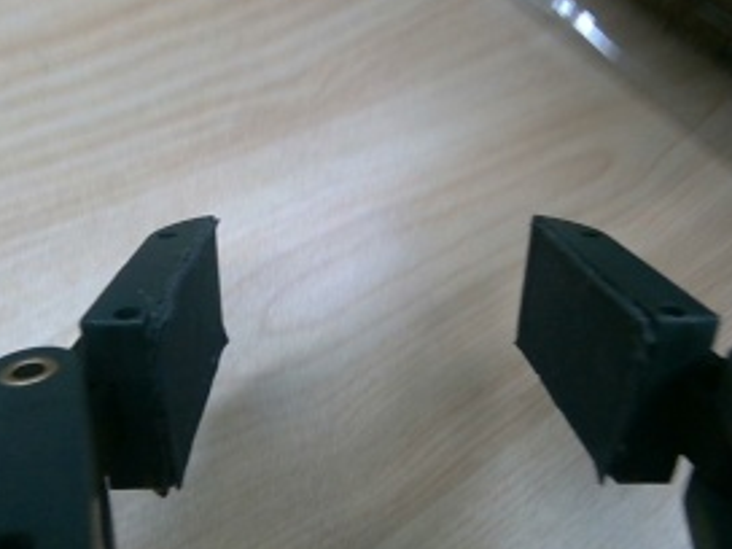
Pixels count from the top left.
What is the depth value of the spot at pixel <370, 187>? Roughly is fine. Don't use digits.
Fifteen centimetres.
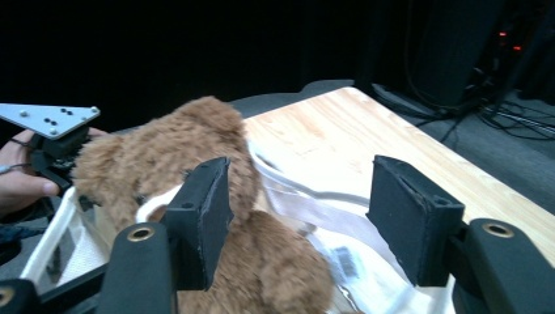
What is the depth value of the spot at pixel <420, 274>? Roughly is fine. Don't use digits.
Seven centimetres.
